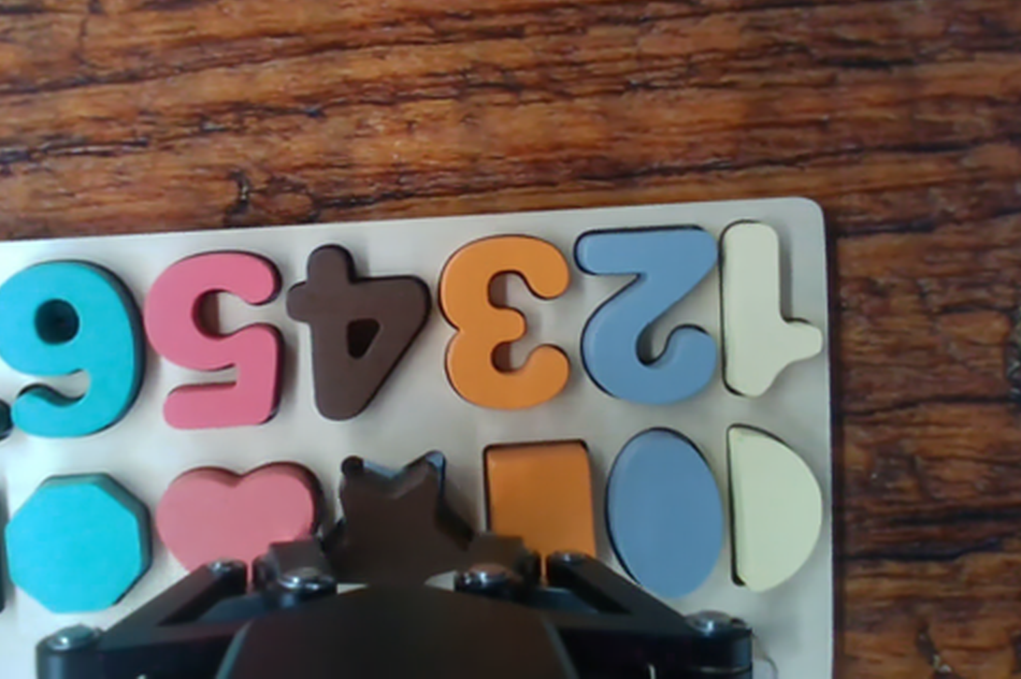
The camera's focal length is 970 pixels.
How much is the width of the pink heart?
23 mm
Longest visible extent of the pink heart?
42 mm
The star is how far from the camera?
219 mm
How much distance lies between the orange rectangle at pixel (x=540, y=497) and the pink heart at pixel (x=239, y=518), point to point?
77 mm
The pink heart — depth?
249 mm
